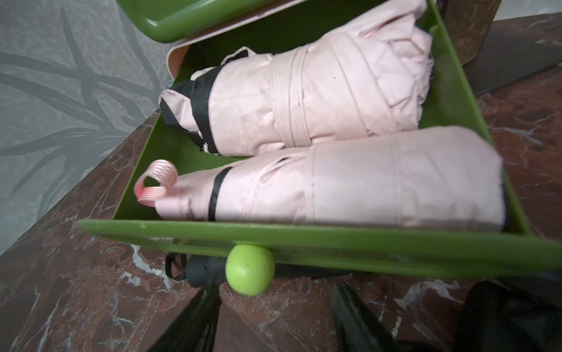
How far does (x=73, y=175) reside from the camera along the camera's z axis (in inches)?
18.12

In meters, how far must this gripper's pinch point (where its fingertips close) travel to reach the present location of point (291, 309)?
0.08

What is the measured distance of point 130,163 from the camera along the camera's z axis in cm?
39.1

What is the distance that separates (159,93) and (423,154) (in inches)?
26.57

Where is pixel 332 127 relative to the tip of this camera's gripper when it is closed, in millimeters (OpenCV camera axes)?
(30, -75, 9)

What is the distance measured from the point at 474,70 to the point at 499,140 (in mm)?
105

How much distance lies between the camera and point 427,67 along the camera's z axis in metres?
0.10

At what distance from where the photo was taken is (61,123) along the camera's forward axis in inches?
16.87

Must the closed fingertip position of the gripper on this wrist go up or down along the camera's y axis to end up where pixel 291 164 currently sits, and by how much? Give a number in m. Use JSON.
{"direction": "up", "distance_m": 0.056}

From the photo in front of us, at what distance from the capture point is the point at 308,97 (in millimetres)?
104

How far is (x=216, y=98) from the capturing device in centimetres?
12.6

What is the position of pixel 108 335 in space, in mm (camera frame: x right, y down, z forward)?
(-166, 147, 196)

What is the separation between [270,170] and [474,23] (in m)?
0.29

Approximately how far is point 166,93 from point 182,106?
0.061ft

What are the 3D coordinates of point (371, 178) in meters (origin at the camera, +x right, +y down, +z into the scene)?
(0.034, 0.000, 0.070)

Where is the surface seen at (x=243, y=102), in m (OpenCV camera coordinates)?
(-0.019, -0.042, 0.119)

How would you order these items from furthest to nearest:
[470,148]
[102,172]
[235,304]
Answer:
[102,172], [235,304], [470,148]

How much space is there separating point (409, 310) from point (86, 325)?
31.1 cm

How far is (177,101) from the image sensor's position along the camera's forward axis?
0.14m

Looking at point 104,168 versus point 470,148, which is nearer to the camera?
point 470,148

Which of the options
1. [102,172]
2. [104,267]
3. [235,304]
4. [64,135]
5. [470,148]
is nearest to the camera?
[470,148]

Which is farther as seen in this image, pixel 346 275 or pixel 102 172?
pixel 102 172

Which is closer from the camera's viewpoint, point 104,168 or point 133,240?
point 133,240

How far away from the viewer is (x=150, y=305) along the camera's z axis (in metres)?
0.20

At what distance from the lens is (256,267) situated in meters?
0.09

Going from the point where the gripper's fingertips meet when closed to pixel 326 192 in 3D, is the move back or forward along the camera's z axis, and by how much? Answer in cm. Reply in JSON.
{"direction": "back", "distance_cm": 2.0}

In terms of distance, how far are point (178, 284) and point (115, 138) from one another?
0.48m
